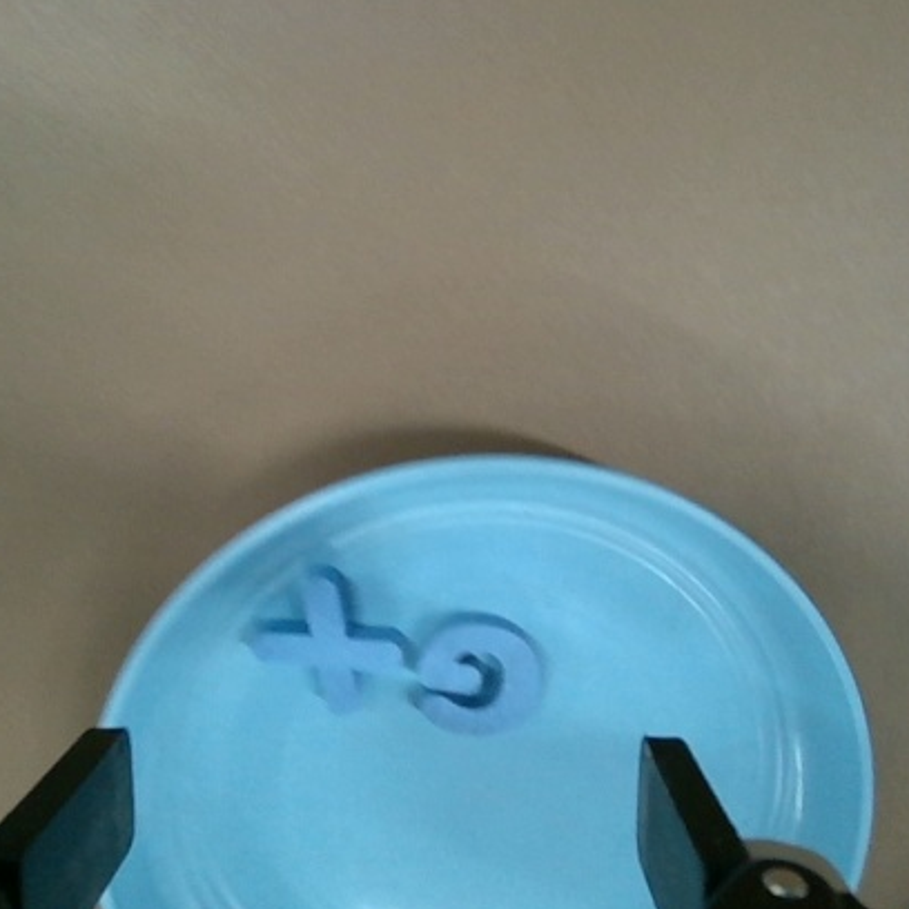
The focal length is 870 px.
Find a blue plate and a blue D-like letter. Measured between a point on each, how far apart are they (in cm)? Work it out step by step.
Blue plate: at (357, 832), depth: about 23.9 cm
Blue D-like letter: at (482, 669), depth: about 22.3 cm
Offset in the image plane: about 6.0 cm
Depth offset = 23.9 - 22.3 = 1.6 cm
Total distance = sqrt(offset in the image plane^2 + depth offset^2) = sqrt(6.0^2 + 1.6^2) = 6.2 cm
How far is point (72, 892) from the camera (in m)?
0.127
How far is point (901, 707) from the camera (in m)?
0.242
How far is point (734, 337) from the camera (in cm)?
21.7
